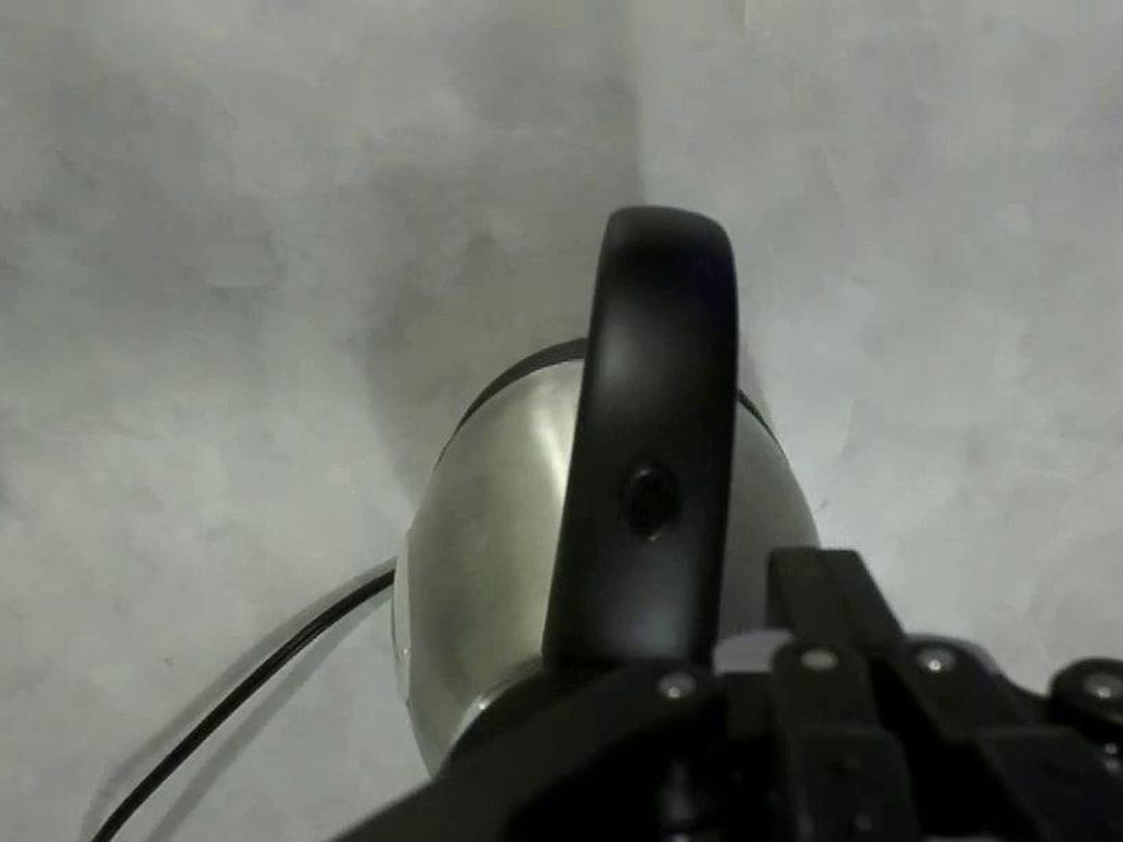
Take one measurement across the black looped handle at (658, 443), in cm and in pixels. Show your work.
Physical span ≈ 3.8 cm
Endpoints: (575, 432), (733, 454)
Apparent span = sqrt((733 - 575)^2 + (454 - 432)^2) = 160 px
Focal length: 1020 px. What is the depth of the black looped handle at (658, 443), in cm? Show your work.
Distance = focal length * physical span / apparent span = 1020 * 3.8 / 160 = 24.2 cm
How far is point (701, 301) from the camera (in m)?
0.242
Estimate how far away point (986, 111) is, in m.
0.420
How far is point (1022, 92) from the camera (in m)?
0.418
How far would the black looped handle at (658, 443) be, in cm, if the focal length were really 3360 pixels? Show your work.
Distance = focal length * physical span / apparent span = 3360 * 3.8 / 160 = 79.8 cm
